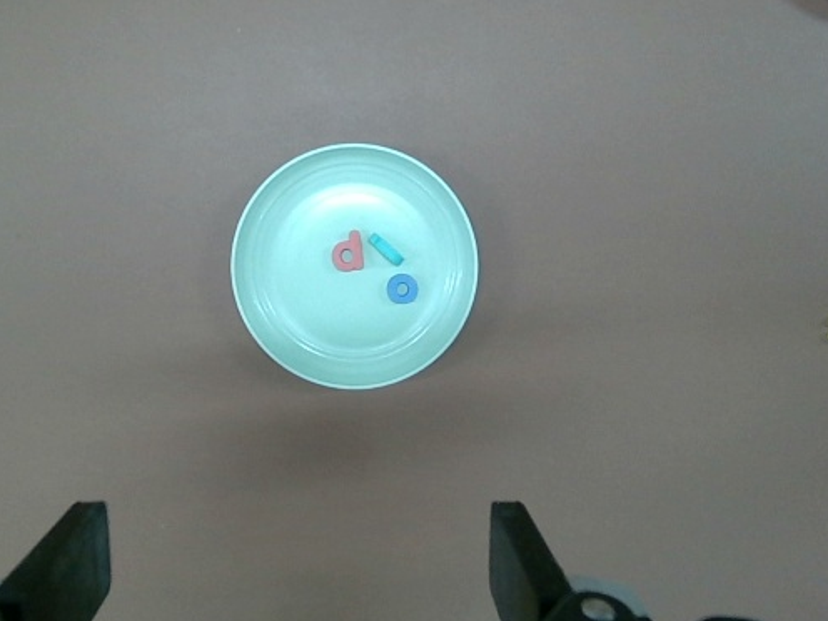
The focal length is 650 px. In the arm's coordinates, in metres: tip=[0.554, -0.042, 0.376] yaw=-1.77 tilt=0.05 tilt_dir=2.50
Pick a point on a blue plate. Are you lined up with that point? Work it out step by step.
Blue plate: pixel (354, 264)
Going straight down, the gripper lands at: (340, 284)
Error right in the image: about 0.012 m
Error up in the image: about 0.017 m
Image right, in the arm's axes = (cos(yaw), sin(yaw)) = (cos(-1.77), sin(-1.77)) = (-0.198, -0.980)
Image up, in the arm's axes = (-sin(yaw), cos(yaw)) = (0.980, -0.198)
Move = error right * image right + error up * image up = 0.012 * (-0.198, -0.980) + 0.017 * (0.980, -0.198) = (0.014, -0.015) m
Goal = tip + move = (0.554, -0.042) + (0.014, -0.015) = (0.568, -0.057) m
Length of the move = sqrt(0.014^2 + (-0.015)^2) = 0.021 m
Lined up (within 0.02 m)? 0.021 >= 0.02, so no
